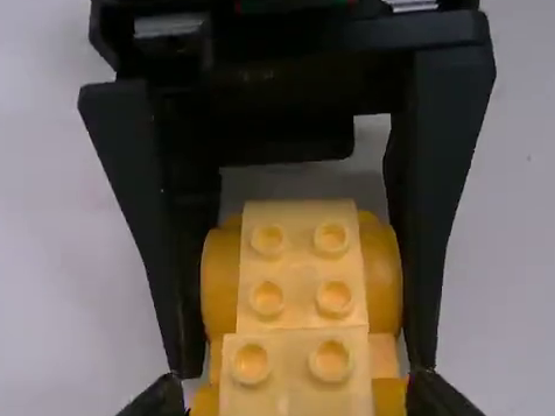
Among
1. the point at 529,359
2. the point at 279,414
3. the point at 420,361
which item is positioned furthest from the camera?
the point at 529,359

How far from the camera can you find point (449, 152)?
0.351 feet

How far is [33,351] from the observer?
0.487 feet

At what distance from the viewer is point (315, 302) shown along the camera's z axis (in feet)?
0.36

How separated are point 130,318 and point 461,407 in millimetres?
114

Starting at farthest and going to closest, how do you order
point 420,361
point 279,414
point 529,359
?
1. point 529,359
2. point 420,361
3. point 279,414

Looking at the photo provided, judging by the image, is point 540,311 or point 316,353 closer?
point 316,353

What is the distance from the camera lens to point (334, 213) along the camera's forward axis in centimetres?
12.4

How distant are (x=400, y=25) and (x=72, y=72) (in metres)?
0.18

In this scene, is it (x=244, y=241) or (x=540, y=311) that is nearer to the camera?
(x=244, y=241)

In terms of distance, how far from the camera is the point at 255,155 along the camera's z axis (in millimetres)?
163

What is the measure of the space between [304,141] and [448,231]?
65mm

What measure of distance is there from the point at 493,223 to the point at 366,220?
0.07 meters

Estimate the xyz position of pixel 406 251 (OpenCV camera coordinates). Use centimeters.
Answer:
(3.3, 1.1, 11.6)

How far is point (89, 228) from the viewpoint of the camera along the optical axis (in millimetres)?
175

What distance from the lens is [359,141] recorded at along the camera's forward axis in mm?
193

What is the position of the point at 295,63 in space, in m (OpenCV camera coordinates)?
(0.004, -0.035, 0.112)

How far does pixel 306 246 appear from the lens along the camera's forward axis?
11.9 cm

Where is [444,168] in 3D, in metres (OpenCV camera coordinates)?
(0.040, -0.009, 0.108)

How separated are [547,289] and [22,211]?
0.20 metres

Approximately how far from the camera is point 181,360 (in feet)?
0.40

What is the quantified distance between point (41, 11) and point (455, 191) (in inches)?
9.97
